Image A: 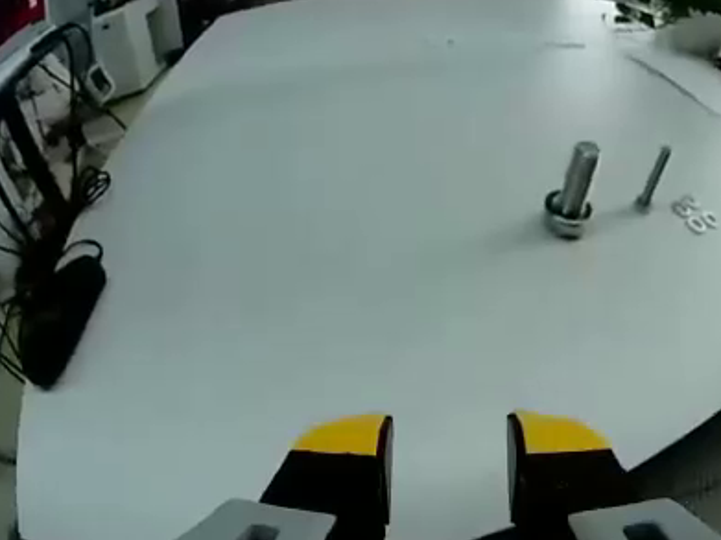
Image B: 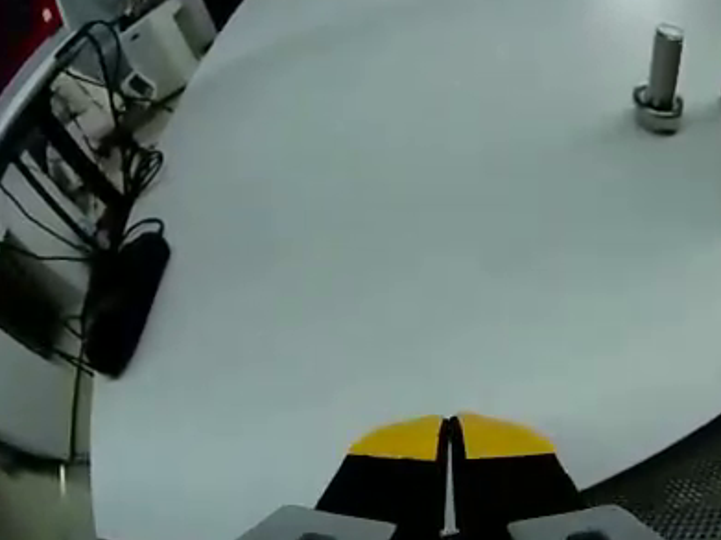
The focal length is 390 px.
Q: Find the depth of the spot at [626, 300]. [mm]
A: 142
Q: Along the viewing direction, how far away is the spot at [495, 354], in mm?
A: 156
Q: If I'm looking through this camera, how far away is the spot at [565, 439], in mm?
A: 126
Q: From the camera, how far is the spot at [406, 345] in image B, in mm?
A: 174
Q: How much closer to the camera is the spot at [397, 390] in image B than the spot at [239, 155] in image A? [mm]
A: 192
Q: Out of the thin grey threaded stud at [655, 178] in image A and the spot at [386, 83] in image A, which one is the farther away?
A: spot at [386, 83] in image A
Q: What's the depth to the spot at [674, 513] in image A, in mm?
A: 43
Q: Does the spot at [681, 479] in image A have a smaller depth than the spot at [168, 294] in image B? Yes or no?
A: yes
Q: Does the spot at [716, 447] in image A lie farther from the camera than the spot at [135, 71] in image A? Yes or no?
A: no
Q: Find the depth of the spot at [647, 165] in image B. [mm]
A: 171
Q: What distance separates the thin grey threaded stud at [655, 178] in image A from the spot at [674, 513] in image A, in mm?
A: 271
